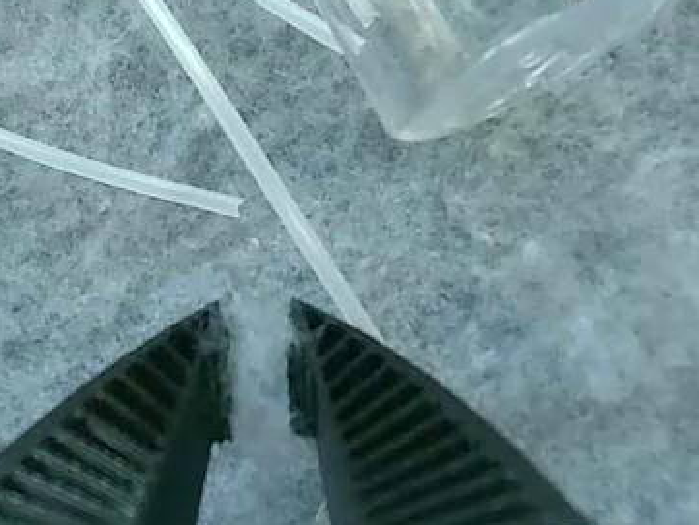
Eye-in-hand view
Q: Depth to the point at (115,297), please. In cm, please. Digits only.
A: 14.2
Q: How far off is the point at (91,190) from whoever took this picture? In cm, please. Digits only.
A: 14.1
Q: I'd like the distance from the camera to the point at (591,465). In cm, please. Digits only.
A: 13.0
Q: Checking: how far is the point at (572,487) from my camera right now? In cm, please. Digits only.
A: 13.1
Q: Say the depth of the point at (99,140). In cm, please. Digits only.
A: 14.1
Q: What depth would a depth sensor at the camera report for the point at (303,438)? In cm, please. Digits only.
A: 13.8
